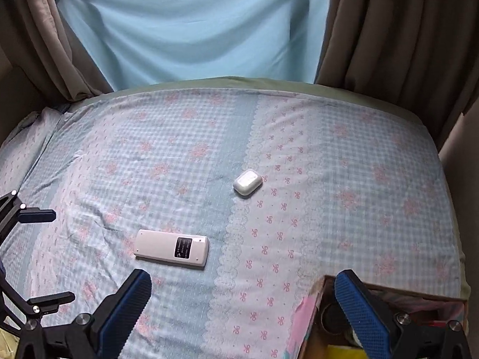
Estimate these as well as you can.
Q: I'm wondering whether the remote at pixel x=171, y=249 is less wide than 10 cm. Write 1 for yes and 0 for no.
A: 1
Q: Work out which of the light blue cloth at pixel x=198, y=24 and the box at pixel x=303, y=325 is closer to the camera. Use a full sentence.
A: Between the light blue cloth at pixel x=198, y=24 and the box at pixel x=303, y=325, the lens is nearest to the box.
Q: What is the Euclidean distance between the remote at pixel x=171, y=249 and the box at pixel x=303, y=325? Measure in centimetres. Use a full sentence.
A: As the crow flies, the remote at pixel x=171, y=249 to the box at pixel x=303, y=325 is 27.1 cm.
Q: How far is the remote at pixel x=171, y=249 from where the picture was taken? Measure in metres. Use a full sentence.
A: The camera is separated from the remote at pixel x=171, y=249 by 0.399 m.
